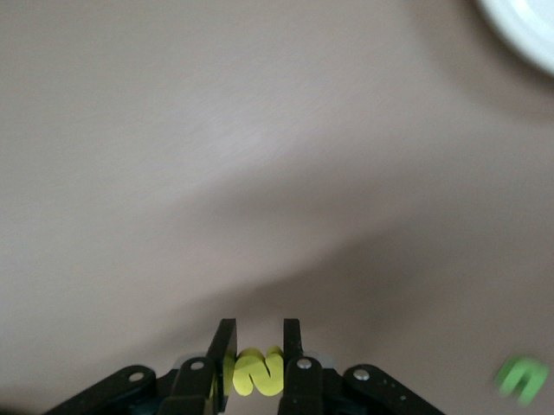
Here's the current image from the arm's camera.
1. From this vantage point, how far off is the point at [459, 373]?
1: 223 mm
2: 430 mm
1
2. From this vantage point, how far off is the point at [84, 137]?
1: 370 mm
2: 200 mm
2
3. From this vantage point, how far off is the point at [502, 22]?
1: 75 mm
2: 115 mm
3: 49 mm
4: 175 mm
4
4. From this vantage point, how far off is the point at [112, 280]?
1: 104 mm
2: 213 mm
2
